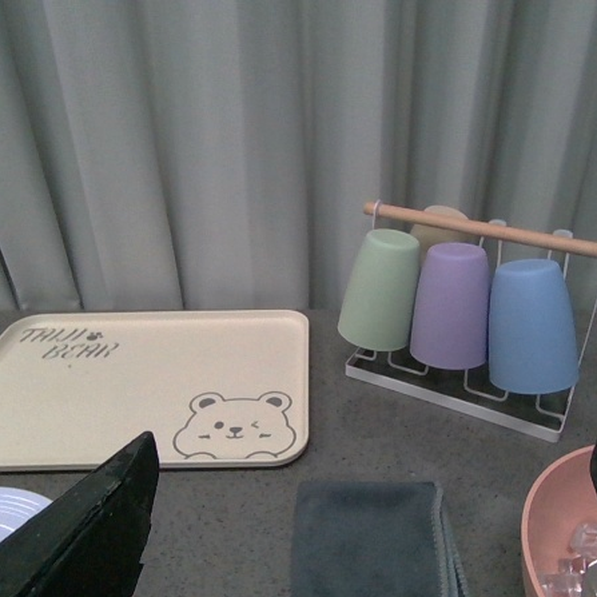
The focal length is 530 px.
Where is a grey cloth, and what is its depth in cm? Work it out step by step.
Pixel: (375, 558)
Opposite edges: (291, 559), (460, 561)
Size in pixels = √((460 - 291)² + (561 - 559)²) = 169 px
Actual size ≈ 12.3 cm
Depth = focal length · actual size / size in pixels = 530 · 12.3 / 169 = 38.6 cm
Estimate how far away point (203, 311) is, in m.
0.707
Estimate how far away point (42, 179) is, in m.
0.646
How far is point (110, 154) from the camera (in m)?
0.610
